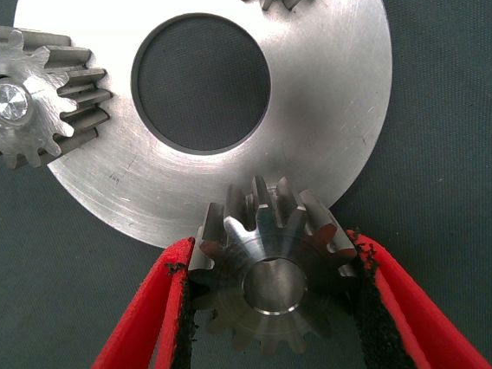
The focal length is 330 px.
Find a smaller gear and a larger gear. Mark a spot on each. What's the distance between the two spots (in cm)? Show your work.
Smaller gear: pixel (31, 96), depth ≈ 9.8 cm
Larger gear: pixel (274, 267), depth ≈ 7.9 cm
Offset in the image plane ≈ 8.3 cm
Depth offset = 9.8 − 7.9 = 1.9 cm
Straight-line distance = √(offset in the image plane² + depth offset²) = √(8.3² + 1.9²) = 8.5 cm
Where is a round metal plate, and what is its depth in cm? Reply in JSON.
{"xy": [326, 48], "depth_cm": 11.9}
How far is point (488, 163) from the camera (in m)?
0.138
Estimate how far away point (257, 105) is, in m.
0.129
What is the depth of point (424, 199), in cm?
14.1
